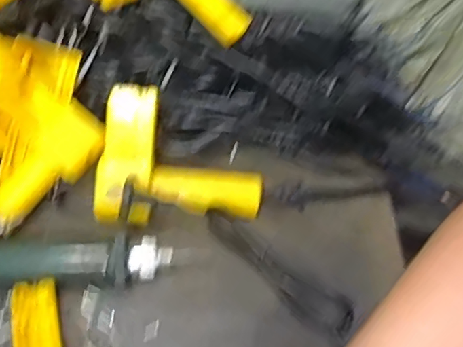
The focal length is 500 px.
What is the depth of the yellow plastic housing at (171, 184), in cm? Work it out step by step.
Endpoints: (94, 182), (263, 182)
True span: about 15.1 cm
Apparent span = 263 - 94 = 169 px
Distance = focal length * true span / apparent span = 500 * 15.1 / 169 = 44.7 cm
